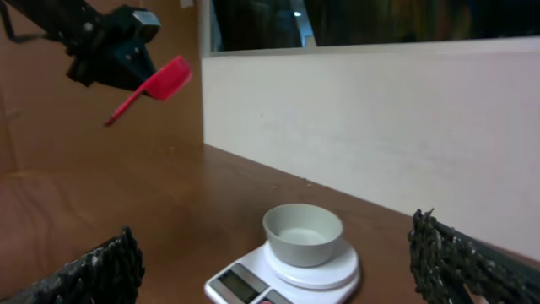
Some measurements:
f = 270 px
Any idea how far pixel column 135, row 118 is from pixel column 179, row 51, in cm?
About 29.6 centimetres apart.
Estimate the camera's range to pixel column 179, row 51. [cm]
101.2 centimetres.
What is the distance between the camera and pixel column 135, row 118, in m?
Its depth is about 0.957 metres.
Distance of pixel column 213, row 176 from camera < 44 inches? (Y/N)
Y
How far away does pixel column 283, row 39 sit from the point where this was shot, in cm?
85.8 centimetres, roughly.
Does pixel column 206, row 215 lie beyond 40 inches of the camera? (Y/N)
N
